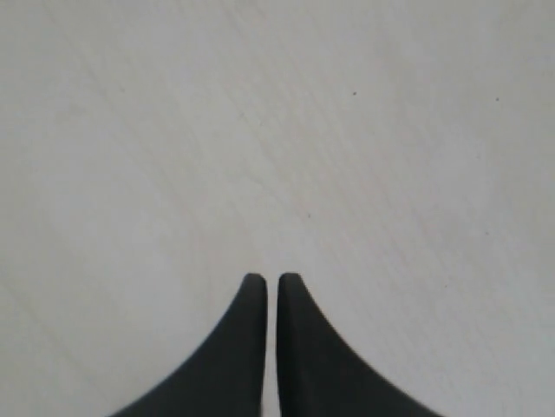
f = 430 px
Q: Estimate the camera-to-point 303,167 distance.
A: 16.4 cm
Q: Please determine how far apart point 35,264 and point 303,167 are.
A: 11.4 cm
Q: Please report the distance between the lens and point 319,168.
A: 16.4 cm
